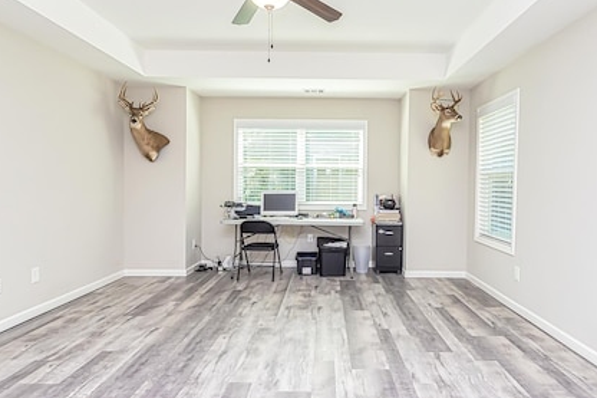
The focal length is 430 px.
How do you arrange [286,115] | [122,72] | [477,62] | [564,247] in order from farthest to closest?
[286,115] > [122,72] > [477,62] > [564,247]

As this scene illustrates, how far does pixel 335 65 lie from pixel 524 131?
2.13 metres

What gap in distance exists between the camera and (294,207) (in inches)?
231

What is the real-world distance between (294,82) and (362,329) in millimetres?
2912

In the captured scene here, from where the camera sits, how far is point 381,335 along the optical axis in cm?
331

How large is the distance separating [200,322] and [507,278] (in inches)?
115

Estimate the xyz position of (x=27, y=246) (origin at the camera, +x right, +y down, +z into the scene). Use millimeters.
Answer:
(-2276, 401, 3839)

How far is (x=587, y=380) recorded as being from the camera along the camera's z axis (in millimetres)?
2460

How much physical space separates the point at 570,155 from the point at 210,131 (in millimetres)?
4540

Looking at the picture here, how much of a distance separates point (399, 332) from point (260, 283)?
7.19 ft

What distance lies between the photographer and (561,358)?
278 centimetres

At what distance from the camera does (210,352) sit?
9.98ft

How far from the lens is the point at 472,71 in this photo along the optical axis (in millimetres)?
4370

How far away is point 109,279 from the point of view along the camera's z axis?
206 inches

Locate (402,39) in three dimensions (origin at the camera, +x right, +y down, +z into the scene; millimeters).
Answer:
(1077, -1635, 4296)

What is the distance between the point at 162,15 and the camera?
3919mm

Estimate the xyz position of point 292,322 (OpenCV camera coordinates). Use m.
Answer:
(-0.04, 1.05, 3.67)

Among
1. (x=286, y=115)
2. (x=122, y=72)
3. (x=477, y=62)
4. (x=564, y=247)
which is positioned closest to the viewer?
(x=564, y=247)

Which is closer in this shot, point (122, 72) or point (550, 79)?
point (550, 79)

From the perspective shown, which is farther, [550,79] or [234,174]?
[234,174]

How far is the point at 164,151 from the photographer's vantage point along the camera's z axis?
554 cm

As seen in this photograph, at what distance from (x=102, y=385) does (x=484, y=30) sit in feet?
12.6

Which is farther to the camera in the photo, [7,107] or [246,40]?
[246,40]
